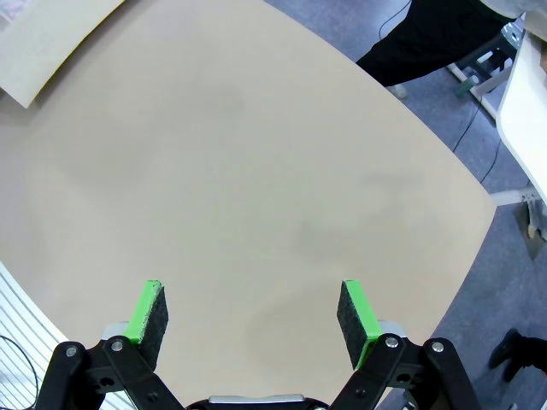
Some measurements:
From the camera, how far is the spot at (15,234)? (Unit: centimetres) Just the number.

34.9

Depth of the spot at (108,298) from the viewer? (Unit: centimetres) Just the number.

36.5

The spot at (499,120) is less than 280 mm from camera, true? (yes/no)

no

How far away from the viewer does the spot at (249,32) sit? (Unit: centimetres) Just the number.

42.0

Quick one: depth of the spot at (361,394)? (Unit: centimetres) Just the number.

7.7

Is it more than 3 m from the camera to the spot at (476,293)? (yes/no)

no

